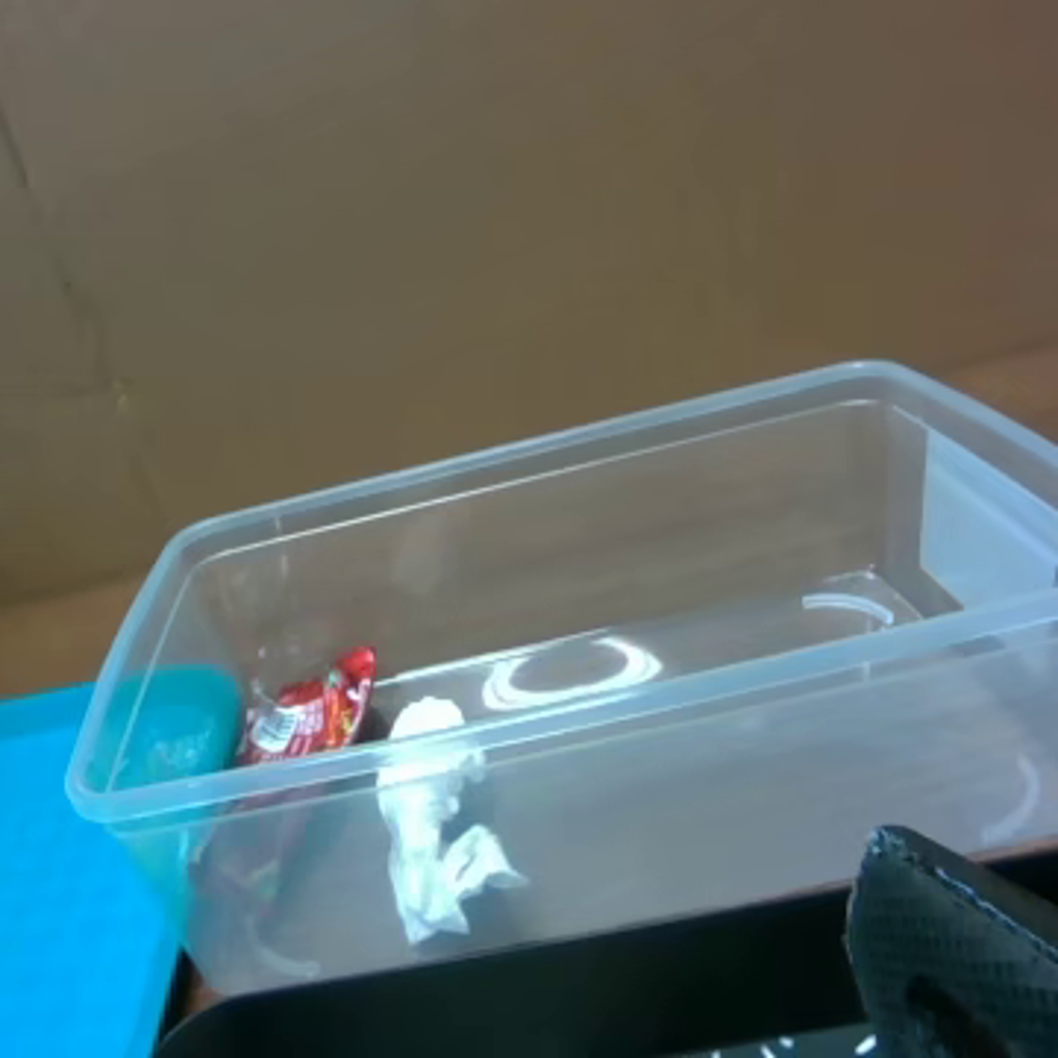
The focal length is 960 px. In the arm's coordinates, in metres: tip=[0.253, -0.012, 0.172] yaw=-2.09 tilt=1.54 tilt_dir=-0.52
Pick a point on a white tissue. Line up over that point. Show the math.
White tissue: pixel (442, 871)
Going straight down, the gripper lands: below the picture
Error right in the picture ≈ -0.022 m
Error up in the picture ≈ 0.142 m
Picture right, in the arm's axes = (cos(yaw), sin(yaw)) = (cos(-2.09), sin(-2.09)) = (-0.496, -0.868)
Picture up, in the arm's axes = (-sin(yaw), cos(yaw)) = (0.868, -0.496)
Move = error right · picture right + error up · picture up = -0.022 · (-0.496, -0.868) + 0.142 · (0.868, -0.496) = (0.134, -0.051) m
Target = tip + move = (0.253, -0.012) + (0.134, -0.051) = (0.387, -0.063) m
Length of the move = √(0.134² + (-0.051)²) = 0.143 m
Lined up to begin with (within 0.02 m)? 0.143 ≥ 0.02, so no
